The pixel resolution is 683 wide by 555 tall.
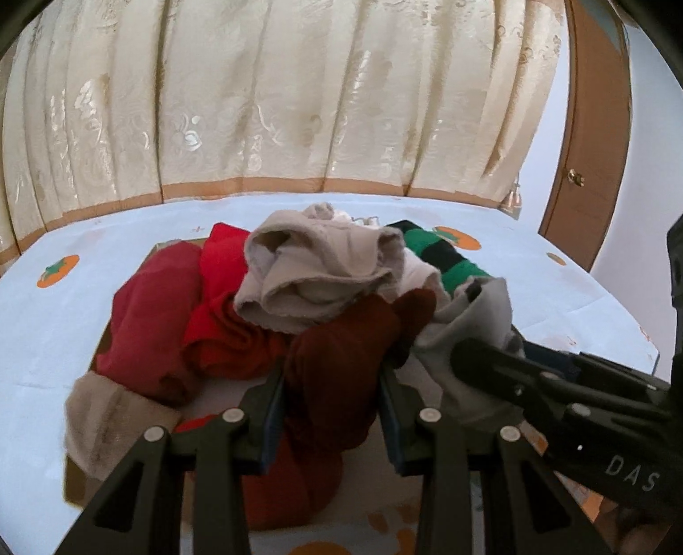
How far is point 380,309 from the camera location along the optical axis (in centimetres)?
11.8

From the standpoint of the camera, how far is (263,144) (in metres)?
0.432

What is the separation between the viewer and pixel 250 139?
1.375 ft

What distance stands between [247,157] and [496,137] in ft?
1.818

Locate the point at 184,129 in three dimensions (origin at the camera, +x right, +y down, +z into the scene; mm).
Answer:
(-269, -264, 366)

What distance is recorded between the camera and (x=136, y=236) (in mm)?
316

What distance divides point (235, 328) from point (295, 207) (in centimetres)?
33.3

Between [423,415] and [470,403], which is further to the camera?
[470,403]

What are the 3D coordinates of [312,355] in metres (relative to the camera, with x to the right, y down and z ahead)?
(-0.010, 0.027, 0.091)

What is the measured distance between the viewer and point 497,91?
0.433 meters

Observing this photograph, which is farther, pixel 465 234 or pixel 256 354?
pixel 465 234

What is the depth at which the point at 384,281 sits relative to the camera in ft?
0.441

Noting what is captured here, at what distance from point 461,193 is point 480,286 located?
1.911ft

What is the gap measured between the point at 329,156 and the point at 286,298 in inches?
17.44

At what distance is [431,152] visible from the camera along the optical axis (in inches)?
20.47

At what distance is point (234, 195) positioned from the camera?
0.469m

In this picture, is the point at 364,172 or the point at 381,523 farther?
the point at 364,172
